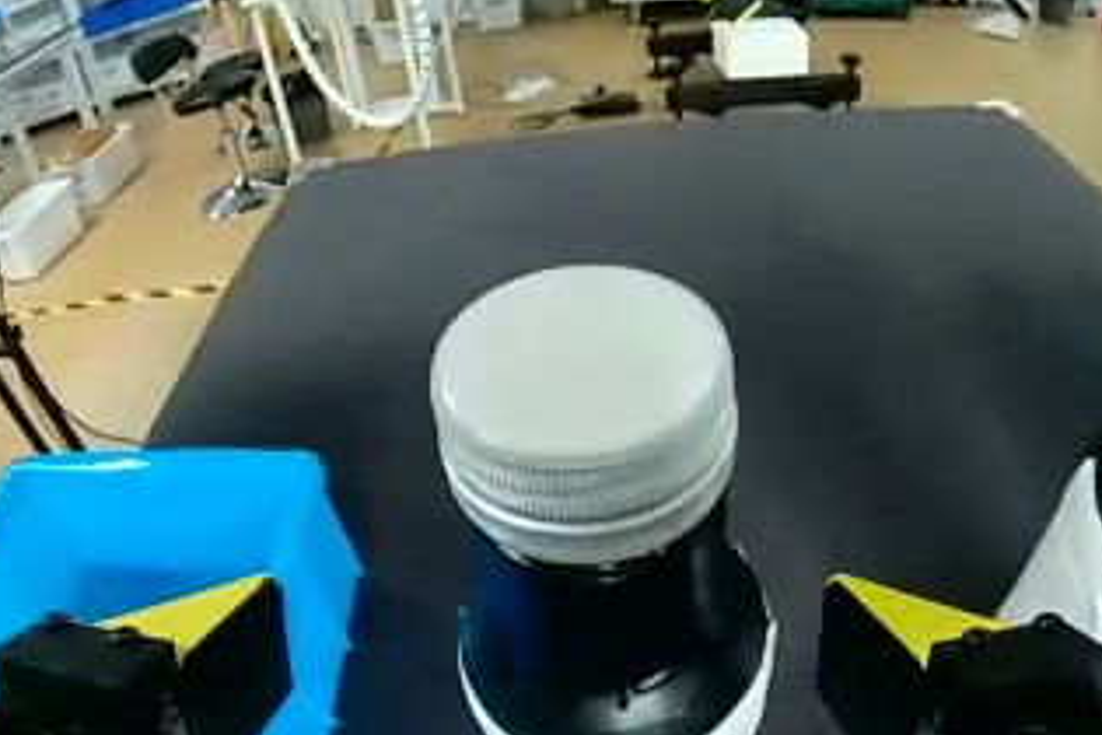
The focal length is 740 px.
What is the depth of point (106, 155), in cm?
259.6
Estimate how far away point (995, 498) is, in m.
0.291
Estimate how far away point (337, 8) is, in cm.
253.1
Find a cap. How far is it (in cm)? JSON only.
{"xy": [582, 379], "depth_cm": 8.9}
